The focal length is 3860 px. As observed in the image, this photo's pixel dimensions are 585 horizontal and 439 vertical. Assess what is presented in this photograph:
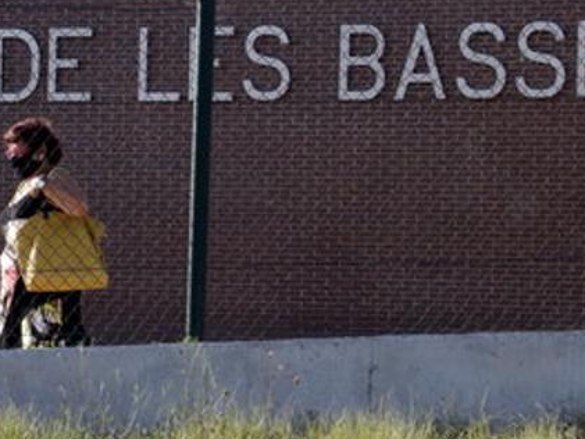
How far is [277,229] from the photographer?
40294 millimetres

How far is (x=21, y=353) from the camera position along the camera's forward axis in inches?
617

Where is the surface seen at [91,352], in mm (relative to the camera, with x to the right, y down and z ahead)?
(-825, 543, 15795)

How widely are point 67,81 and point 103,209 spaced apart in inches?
58.2

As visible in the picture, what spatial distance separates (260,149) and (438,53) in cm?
246

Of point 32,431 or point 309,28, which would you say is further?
point 309,28

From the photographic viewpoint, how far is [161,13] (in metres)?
40.2

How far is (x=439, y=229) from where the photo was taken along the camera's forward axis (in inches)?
1540

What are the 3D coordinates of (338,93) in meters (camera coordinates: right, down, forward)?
(0.47, -1.29, 39.61)

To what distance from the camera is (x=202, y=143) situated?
16196 millimetres

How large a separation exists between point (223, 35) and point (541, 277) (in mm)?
4400

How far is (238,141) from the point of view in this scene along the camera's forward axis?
132 ft

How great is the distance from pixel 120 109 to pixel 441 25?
392 cm

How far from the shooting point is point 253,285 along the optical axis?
40512 mm

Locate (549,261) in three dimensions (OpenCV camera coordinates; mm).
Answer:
(2548, 420, 38367)

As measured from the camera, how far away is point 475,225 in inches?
1532

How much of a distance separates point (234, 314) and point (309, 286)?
94cm

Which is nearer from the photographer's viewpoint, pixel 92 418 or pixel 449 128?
pixel 92 418

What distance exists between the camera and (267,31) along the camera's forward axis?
3990cm

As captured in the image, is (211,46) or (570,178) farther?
(570,178)

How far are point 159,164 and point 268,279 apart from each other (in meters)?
1.67
